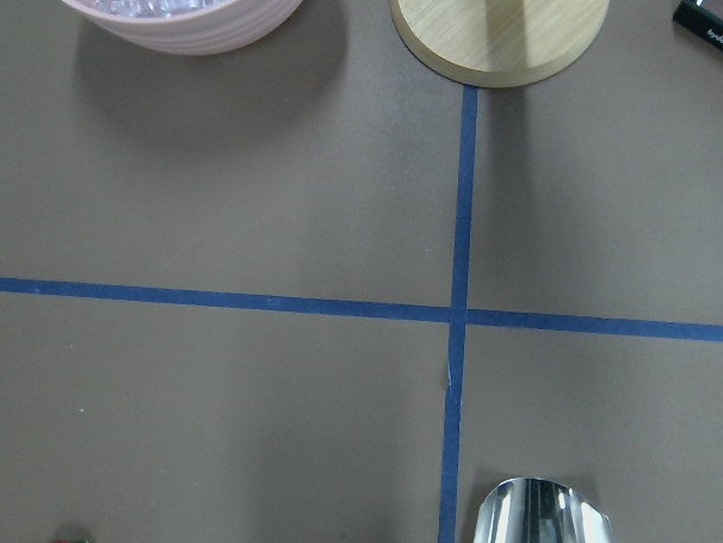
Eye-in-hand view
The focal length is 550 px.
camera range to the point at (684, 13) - 14 in
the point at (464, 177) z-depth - 15 in
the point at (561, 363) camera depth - 13 in
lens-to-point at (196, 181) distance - 15 in
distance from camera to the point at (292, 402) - 14 in
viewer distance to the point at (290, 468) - 14 in
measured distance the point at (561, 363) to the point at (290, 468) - 7 in
